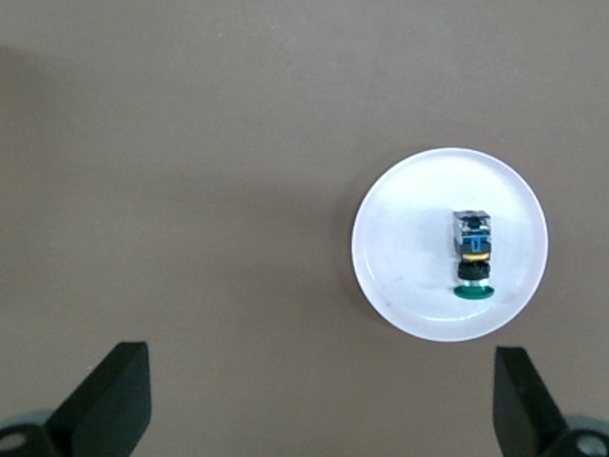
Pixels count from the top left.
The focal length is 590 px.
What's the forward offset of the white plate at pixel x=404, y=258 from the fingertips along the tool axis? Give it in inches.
15.5 inches
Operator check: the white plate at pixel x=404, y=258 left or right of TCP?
right
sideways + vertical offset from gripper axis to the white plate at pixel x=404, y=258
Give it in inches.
right: 2.0 inches, then down: 3.7 inches
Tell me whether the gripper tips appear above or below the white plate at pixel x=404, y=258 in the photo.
below
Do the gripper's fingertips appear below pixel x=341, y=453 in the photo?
no
